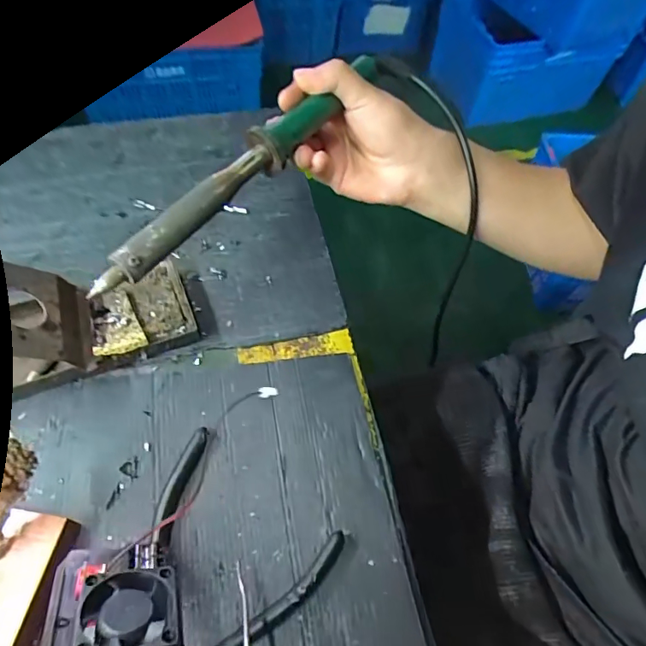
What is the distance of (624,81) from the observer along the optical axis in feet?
5.230

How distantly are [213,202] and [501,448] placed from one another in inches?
11.66

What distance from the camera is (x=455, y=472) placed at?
0.419m

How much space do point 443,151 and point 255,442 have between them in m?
0.245

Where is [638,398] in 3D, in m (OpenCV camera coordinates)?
(0.198, 0.047, 0.298)

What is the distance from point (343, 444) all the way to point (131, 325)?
17.6cm

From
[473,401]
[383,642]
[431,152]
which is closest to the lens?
[383,642]

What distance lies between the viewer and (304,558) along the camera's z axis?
0.954ft

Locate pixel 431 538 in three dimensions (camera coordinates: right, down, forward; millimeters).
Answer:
(90, 179, 395)

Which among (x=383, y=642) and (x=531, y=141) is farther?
(x=531, y=141)

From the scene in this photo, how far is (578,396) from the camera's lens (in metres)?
0.396

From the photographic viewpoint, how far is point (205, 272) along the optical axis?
405 mm

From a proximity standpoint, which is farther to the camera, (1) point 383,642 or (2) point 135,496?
(2) point 135,496

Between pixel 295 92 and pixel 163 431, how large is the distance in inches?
9.75

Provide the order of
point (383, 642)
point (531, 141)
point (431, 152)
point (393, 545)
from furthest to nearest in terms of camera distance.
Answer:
point (531, 141) → point (431, 152) → point (393, 545) → point (383, 642)

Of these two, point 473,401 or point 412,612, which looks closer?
point 412,612

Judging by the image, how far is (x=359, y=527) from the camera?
30.3 centimetres

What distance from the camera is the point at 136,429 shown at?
32.6 centimetres

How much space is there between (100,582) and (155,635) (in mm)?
36

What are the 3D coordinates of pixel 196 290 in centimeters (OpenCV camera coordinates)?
(-10.5, -2.7, 39.5)

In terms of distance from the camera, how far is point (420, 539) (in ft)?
1.300

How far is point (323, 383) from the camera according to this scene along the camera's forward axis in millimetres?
353

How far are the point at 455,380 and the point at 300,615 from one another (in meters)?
0.250
